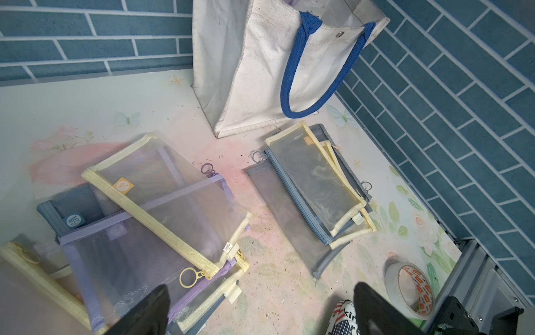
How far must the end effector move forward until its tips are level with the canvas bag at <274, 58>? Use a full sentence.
The axial distance from the jaws to the canvas bag at <274, 58> is 28.1 cm.
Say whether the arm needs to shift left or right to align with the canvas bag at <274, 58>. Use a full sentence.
Horizontally, the canvas bag at <274, 58> is offset from the gripper to the right.
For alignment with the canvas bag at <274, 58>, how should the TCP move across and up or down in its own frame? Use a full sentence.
To center the canvas bag at <274, 58> on the tool axis, the gripper moves 2.0 cm right and 11.3 cm up.
